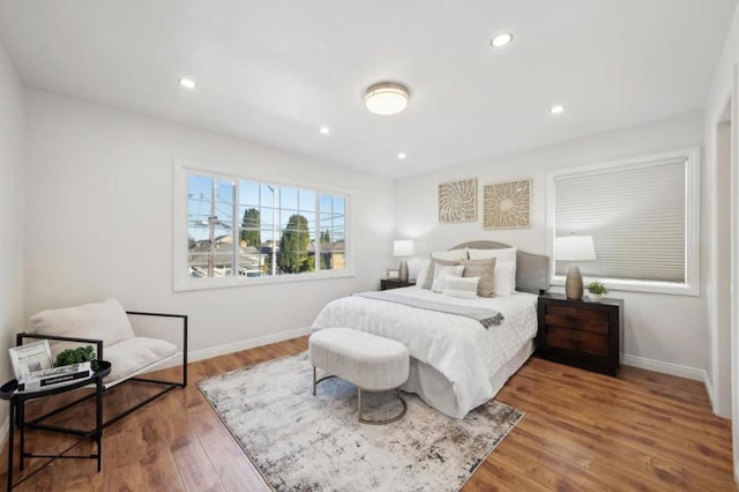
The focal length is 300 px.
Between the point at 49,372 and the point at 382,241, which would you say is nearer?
the point at 49,372

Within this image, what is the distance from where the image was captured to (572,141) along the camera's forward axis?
3.50 metres

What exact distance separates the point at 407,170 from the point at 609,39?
10.5 feet

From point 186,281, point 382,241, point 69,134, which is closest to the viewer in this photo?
point 69,134

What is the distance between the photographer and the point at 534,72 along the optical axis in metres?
2.17

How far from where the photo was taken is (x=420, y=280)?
13.3ft

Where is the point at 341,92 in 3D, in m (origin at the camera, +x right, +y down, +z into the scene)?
(-0.23, -1.26, 2.48)

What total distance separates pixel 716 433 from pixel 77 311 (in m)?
4.53

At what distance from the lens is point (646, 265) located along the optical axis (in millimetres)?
3100

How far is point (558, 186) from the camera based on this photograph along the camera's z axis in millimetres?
3619

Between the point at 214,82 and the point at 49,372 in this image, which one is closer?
the point at 49,372

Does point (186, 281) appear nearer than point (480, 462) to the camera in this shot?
No

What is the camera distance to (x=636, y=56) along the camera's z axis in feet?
6.55

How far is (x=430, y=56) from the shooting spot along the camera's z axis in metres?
1.99

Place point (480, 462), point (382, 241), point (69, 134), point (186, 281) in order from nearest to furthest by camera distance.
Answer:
point (480, 462) → point (69, 134) → point (186, 281) → point (382, 241)

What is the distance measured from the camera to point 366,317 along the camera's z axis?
2.75 m

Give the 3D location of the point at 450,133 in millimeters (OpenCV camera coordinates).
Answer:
(907, -1254, 3352)

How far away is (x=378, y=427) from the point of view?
2043 millimetres

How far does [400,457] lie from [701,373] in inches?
117

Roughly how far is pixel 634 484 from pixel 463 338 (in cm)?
108

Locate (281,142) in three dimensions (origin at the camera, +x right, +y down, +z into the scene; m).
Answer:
(-1.07, -1.25, 3.65)

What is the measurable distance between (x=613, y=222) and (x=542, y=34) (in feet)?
7.92

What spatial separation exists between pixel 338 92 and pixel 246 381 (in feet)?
8.68
